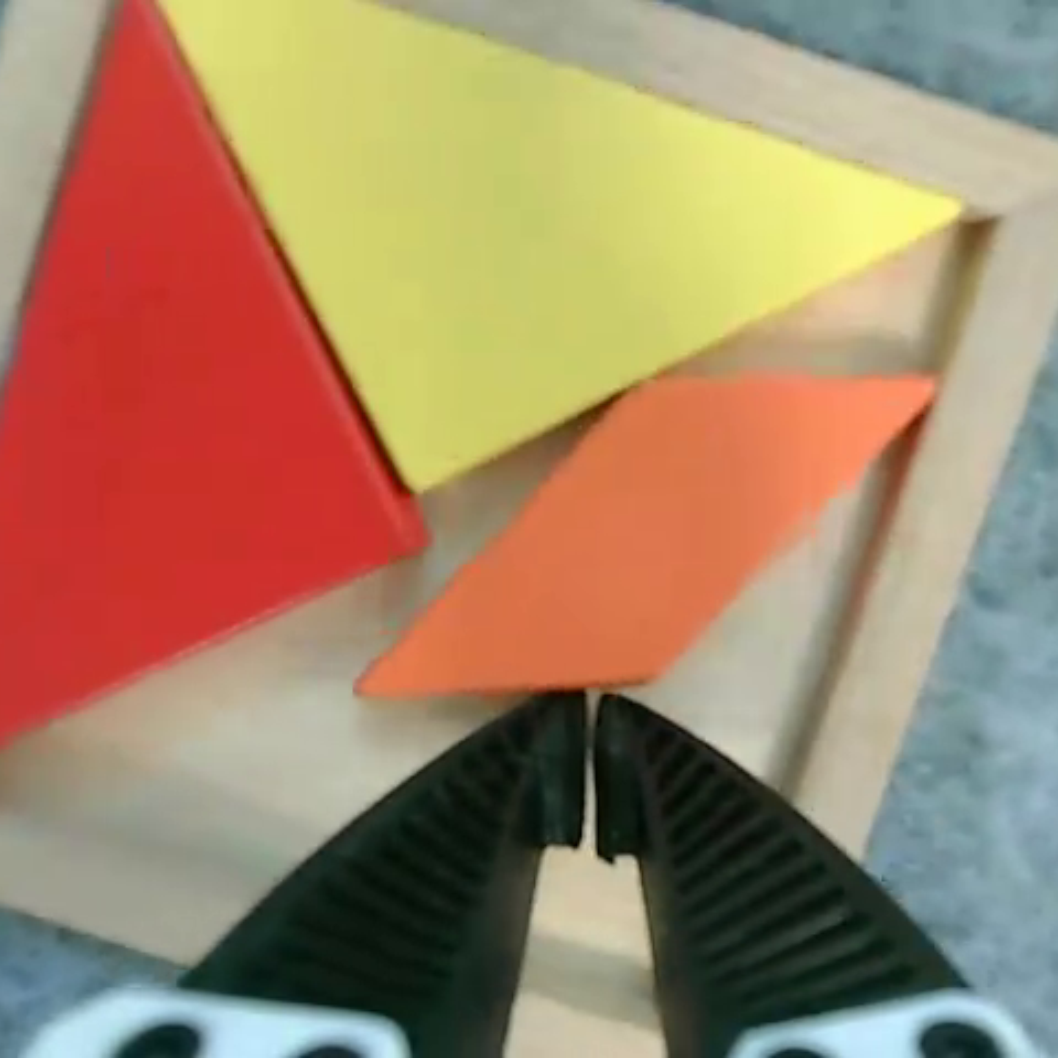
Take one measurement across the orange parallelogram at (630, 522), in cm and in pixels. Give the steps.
Physical size ≈ 2.4 cm
Endpoints: (564, 459), (722, 610)
Size in the image = sqrt((722 - 564)^2 + (610 - 459)^2) = 219 px
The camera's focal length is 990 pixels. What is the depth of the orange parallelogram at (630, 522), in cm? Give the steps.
Depth = focal length * physical size / size in the image = 990 * 2.4 / 219 = 10.8 cm
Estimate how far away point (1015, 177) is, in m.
0.108
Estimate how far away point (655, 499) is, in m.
0.110
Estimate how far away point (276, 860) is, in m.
0.119
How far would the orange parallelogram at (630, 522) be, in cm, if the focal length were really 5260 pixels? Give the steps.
Depth = focal length * physical size / size in the image = 5260 * 2.4 / 219 = 57.6 cm
